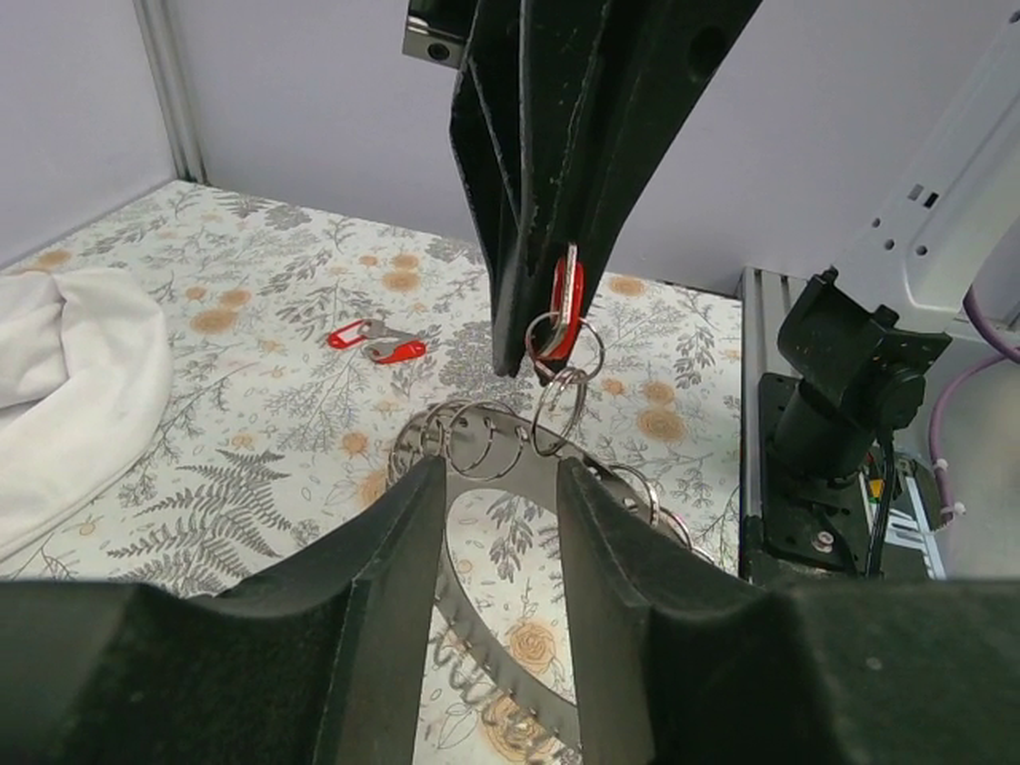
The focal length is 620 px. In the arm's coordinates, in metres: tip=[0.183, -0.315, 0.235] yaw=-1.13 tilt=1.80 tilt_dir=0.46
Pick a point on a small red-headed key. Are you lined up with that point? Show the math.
Small red-headed key: at (566, 295)
Going straight down, the gripper lands: below the image
Error right in the image ≈ 0.012 m
Error up in the image ≈ 0.015 m
Image right, in the arm's axes = (cos(yaw), sin(yaw)) = (cos(-1.13), sin(-1.13)) = (0.427, -0.904)
Image up, in the arm's axes = (-sin(yaw), cos(yaw)) = (0.904, 0.427)
Move = error right × image right + error up × image up = 0.012 × (0.427, -0.904) + 0.015 × (0.904, 0.427) = (0.019, -0.004) m
Target = tip + move = (0.183, -0.315) + (0.019, -0.004) = (0.202, -0.319) m
Distance to move = √(0.019² + (-0.004)²) = 0.019 m
Lined up (within 0.02 m)? 0.019 < 0.02, so yes
